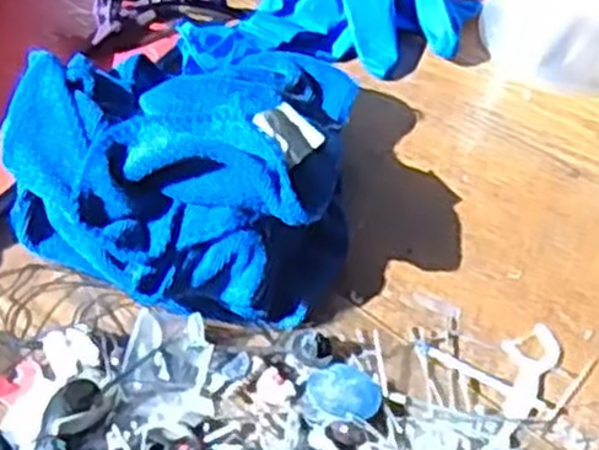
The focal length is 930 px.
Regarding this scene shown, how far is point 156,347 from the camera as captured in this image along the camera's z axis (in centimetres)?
38.5

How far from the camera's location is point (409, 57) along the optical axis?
0.533 meters

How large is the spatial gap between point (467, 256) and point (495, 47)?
0.494 ft

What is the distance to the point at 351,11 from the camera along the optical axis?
0.524m

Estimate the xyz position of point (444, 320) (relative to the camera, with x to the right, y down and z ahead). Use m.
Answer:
(0.063, 0.042, 0.437)

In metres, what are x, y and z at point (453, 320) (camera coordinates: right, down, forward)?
(0.067, 0.042, 0.438)

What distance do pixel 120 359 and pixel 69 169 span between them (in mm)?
83

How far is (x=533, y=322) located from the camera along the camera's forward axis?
444 millimetres

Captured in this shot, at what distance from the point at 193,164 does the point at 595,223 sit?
0.712 feet

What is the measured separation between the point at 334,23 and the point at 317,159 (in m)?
0.151

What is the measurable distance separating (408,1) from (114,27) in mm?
169

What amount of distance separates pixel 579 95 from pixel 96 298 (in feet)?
0.973

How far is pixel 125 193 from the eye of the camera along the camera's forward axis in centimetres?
37.1

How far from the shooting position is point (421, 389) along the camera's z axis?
0.411 meters

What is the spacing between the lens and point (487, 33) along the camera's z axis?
55.3 cm

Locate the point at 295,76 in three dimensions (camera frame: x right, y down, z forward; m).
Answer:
(-0.004, -0.074, 0.466)

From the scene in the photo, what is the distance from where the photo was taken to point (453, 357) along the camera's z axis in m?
0.426

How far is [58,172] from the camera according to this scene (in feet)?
1.278
